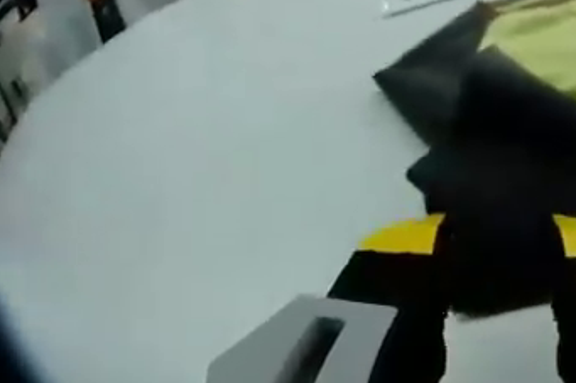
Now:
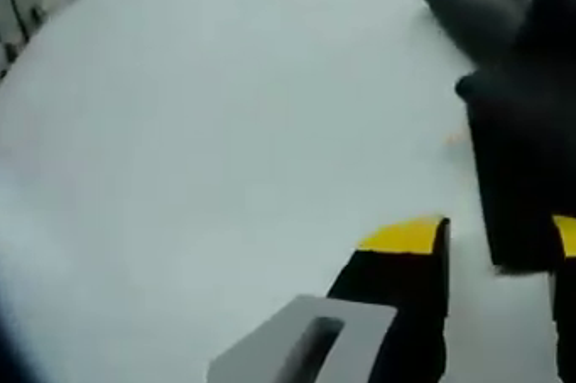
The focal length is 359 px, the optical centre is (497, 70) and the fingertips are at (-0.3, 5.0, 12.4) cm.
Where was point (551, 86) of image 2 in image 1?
[479, 168]
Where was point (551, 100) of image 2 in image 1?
[487, 181]
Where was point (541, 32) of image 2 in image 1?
[469, 121]
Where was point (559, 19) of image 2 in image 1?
[488, 104]
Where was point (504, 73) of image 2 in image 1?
[446, 160]
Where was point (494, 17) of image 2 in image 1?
[436, 100]
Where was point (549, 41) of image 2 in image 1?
[479, 127]
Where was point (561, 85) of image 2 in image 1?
[488, 166]
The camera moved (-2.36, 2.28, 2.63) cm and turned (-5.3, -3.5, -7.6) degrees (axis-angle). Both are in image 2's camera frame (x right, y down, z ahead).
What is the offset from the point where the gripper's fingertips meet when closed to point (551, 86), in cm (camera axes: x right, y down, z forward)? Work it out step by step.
Same point in image 1: (479, 168)
Lens distortion: small
Without the rotation = (479, 168) rotated by (5.3, 3.5, 7.6) degrees = (491, 131)
Shift in x = 491 − 551 = -60 px
Pixels from centre = 491 − 497 = -6 px
Depth = (focal length × move right − pixels from centre × move ahead) / shift = (359 × (-2.36) − (-6) × 2.63) / (-60) = (-847.24 − (-15.78)) / (-60) = -831.46 / (-60) = 13.9 cm
Right of the camera = (x − centre x) × depth / focal length = (551 − 497) × 13.9 / 359 = 2.1 cm
Down from the camera = (y − centre y) × depth / focal length = (86 − 70) × 13.9 / 359 = 0.6 cm
Offset = (right, down, depth) − fingertips = (2.1, 0.6, 13.9) − (-0.3, 5.0, 12.4) = (2.4, -4.4, 1.5) cm
If I closed now, would that point be between the fingertips? no
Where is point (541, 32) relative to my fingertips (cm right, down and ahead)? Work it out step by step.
Same point in image 1: (469, 121)
Lens distortion: small
Without the rotation = (469, 121) rotated by (5.3, 3.5, 7.6) degrees = (487, 85)
Shift in x = 487 − 541 = -54 px
Pixels from centre = 487 − 497 = -10 px
Depth = (focal length × move right − pixels from centre × move ahead) / shift = (359 × (-2.36) − (-10) × 2.63) / (-54) = (-847.24 − (-26.3)) / (-54) = -820.94 / (-54) = 15.2 cm
Right of the camera = (x − centre x) × depth / focal length = (541 − 497) × 15.2 / 359 = 1.9 cm
Down from the camera = (y − centre y) × depth / focal length = (32 − 70) × 15.2 / 359 = -1.6 cm
Offset = (right, down, depth) − fingertips = (1.9, -1.6, 15.2) − (-0.3, 5.0, 12.4) = (2.2, -6.6, 2.8) cm
If I closed now, would that point be between the fingertips? no
